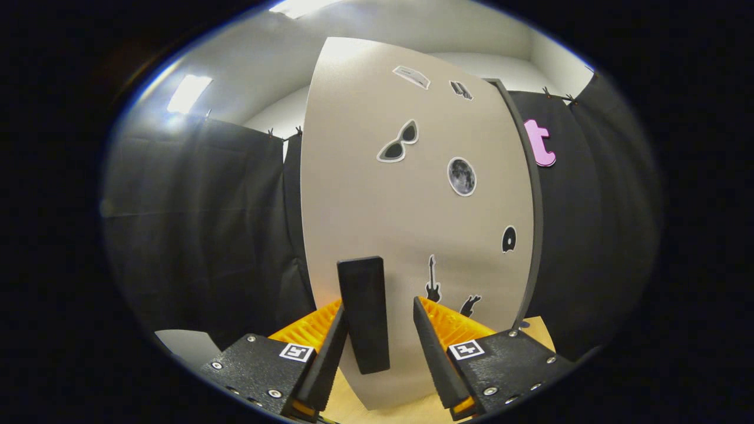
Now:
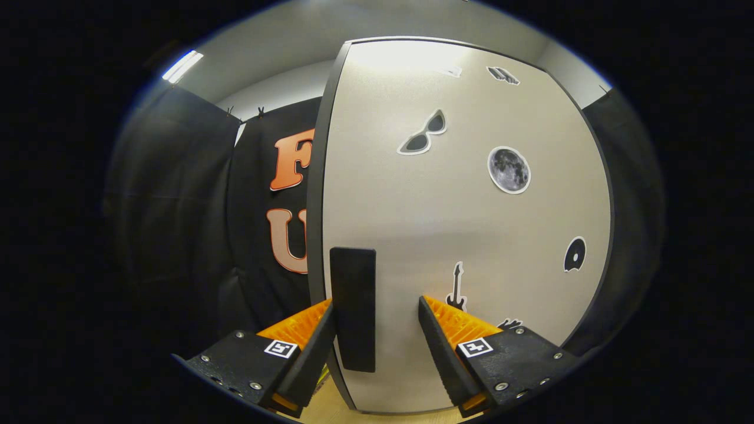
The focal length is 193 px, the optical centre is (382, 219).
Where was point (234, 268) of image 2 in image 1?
[294, 260]
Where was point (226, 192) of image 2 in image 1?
[283, 199]
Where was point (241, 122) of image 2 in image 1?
[284, 140]
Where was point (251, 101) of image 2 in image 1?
[287, 119]
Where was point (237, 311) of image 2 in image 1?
[295, 296]
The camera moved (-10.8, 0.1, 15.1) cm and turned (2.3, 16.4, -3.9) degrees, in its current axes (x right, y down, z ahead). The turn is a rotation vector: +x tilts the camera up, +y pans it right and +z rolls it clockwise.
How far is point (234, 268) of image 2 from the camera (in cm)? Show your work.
In image 1: (294, 260)
Lens distortion: too large to triangulate
Estimated depth ≈ 72.8 cm
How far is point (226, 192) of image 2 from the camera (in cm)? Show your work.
In image 1: (283, 199)
Lens distortion: too large to triangulate
Estimated depth ≈ 77.3 cm
